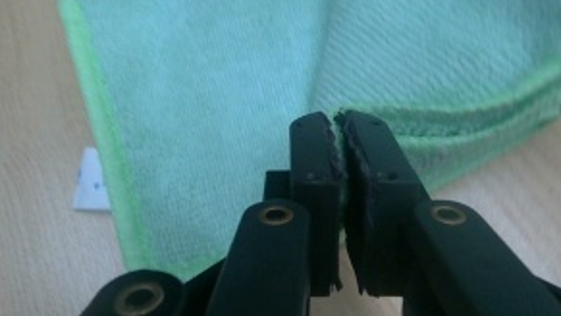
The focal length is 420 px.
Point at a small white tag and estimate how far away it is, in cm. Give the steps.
Location: (89, 182)
Edge pixels: (92, 147), (92, 210)
Apparent span = 210 − 147 = 63 px
Physical span ≈ 2.1 cm
Distance from the camera = focal length × physical span / apparent span = 420 × 2.1 / 63 = 14.0 cm
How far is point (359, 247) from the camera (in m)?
0.081
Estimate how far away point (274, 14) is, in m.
0.151
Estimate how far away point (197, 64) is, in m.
0.144
